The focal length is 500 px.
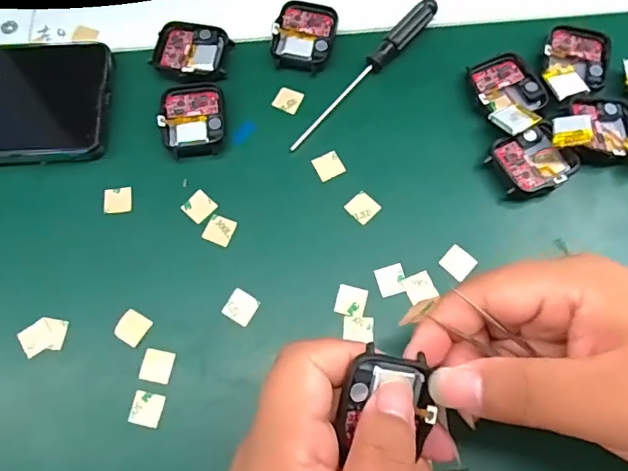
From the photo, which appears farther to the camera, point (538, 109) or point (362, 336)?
point (538, 109)

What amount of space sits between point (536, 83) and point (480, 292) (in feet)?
0.53

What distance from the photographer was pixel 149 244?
0.914ft

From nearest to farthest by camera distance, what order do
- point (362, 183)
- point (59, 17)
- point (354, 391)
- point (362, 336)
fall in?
point (354, 391) → point (362, 336) → point (362, 183) → point (59, 17)

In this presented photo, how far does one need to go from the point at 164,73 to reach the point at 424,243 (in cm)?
18.9

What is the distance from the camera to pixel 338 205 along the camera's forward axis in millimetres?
285

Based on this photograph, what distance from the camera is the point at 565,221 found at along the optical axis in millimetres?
282

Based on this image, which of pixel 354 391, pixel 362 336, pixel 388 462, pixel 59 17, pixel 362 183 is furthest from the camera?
pixel 59 17

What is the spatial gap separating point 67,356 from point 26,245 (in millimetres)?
67

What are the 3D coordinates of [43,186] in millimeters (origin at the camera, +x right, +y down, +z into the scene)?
(-155, -28, 290)

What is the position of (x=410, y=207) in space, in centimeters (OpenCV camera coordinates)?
(5.4, -1.6, 28.2)

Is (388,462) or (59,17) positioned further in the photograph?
(59,17)

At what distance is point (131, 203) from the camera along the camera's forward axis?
288 millimetres

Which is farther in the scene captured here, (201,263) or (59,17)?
(59,17)

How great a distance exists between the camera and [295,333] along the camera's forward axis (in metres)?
0.26

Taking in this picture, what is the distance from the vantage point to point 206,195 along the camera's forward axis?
289mm

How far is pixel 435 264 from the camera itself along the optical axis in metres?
0.27

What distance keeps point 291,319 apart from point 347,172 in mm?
91

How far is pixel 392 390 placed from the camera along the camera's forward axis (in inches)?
7.67

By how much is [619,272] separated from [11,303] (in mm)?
290

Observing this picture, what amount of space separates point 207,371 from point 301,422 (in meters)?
0.09

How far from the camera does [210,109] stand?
0.987ft

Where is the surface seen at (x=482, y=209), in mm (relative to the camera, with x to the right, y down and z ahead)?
(94, -14, 280)
